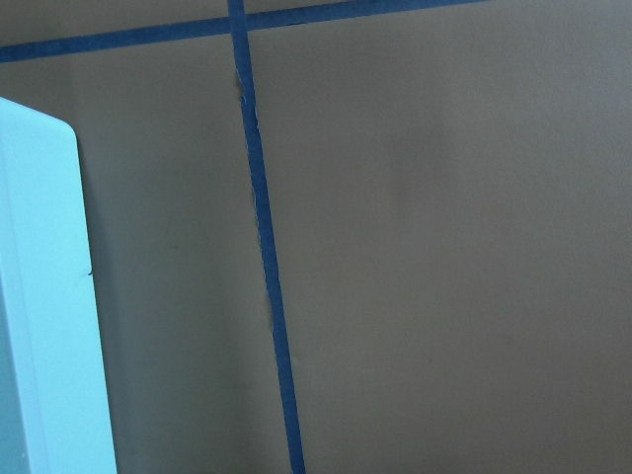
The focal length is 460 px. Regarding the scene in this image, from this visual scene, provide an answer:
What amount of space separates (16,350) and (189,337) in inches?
4.67

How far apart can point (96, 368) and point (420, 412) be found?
226 mm

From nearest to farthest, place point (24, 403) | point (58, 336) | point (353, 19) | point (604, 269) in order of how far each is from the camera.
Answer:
point (24, 403) → point (58, 336) → point (353, 19) → point (604, 269)

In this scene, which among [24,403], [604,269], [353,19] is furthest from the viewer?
[604,269]

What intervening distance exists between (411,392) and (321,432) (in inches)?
2.79

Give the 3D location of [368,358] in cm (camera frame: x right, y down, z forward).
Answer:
(3.6, 8.7, 32.3)

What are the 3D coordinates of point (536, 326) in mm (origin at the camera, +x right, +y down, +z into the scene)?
(154, 64, 320)

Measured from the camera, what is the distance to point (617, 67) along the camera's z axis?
29.7 cm

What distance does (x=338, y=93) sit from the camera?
29.8cm

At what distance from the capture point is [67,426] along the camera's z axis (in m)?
0.257

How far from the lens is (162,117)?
0.299 meters

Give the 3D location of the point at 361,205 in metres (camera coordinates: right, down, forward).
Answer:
(0.030, -0.020, 0.308)

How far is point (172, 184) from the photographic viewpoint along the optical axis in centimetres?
30.5

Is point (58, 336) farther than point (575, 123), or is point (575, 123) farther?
point (575, 123)

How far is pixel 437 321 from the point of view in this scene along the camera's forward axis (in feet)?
1.048

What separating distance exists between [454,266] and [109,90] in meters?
0.258

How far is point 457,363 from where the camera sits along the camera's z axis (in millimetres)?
324

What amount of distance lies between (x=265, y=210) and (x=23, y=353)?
157 millimetres

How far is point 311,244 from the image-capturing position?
1.022ft

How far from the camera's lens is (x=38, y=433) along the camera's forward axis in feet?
0.741

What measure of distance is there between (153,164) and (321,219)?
0.117m

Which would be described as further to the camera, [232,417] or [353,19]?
[232,417]

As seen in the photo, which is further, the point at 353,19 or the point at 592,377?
the point at 592,377
